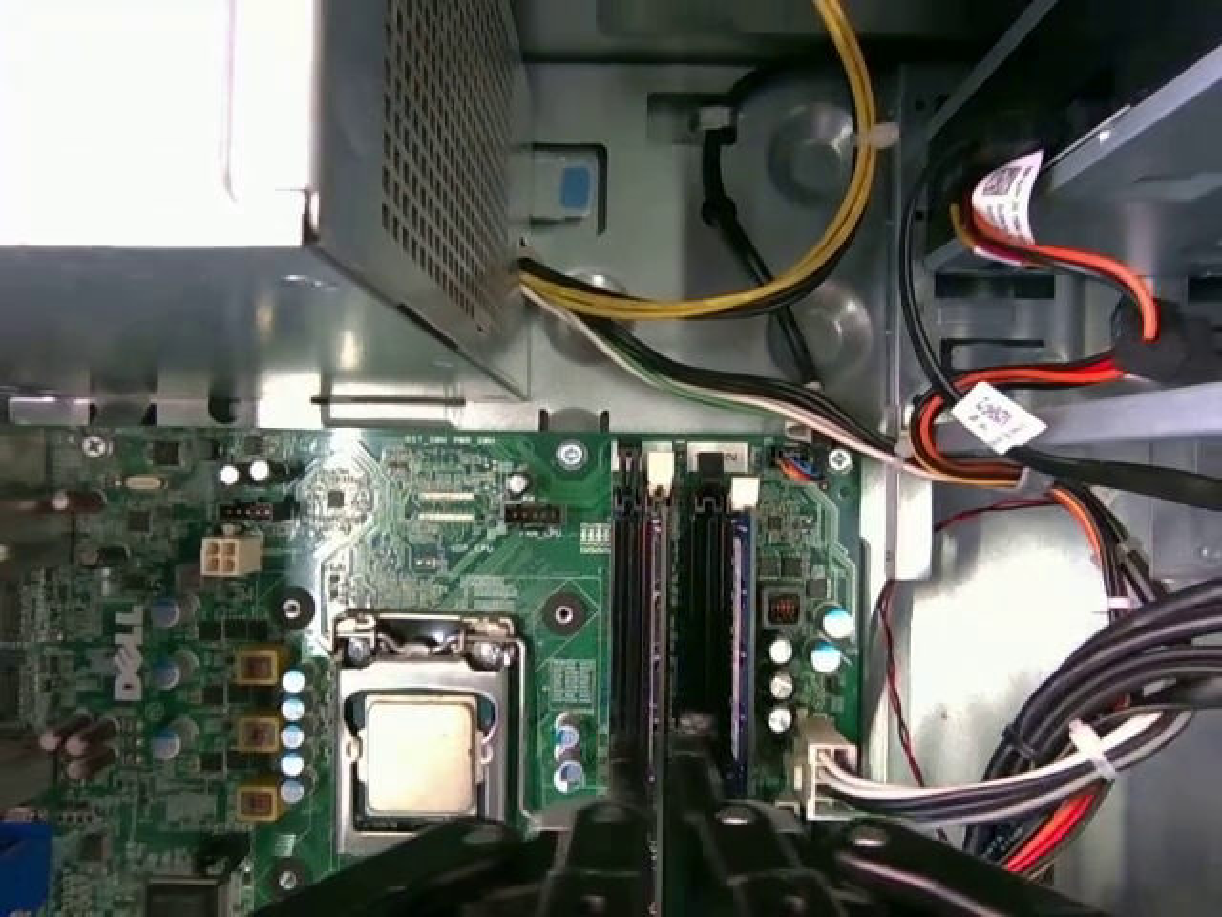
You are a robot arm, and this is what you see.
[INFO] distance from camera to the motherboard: 206 millimeters.
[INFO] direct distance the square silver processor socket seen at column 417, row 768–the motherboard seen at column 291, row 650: 47 millimeters.
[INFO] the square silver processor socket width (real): 31 millimeters.
